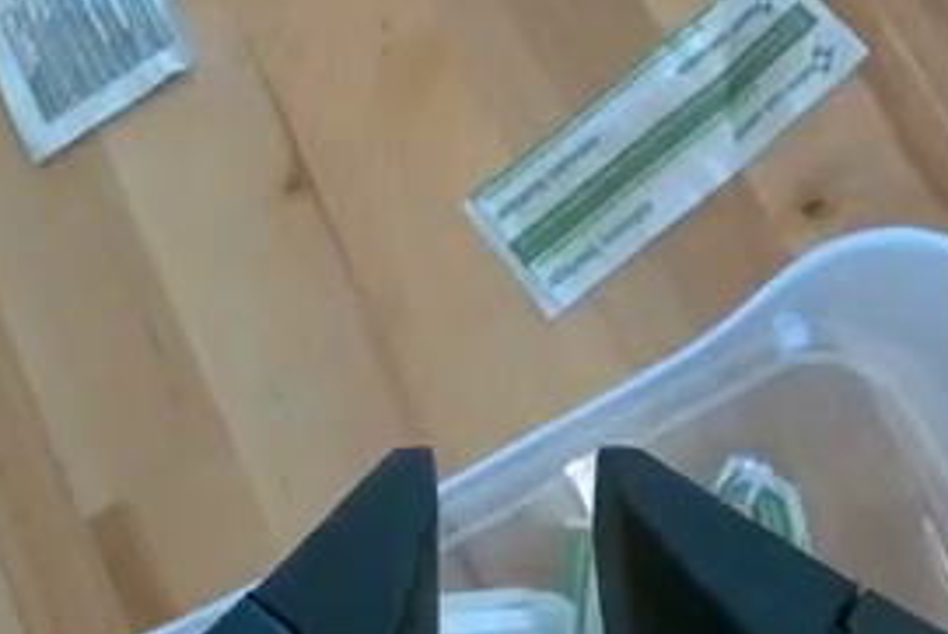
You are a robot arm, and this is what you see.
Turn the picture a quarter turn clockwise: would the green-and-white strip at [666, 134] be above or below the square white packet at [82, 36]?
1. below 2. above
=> 1.
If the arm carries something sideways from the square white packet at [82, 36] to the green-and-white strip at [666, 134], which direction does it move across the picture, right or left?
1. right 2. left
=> 1.
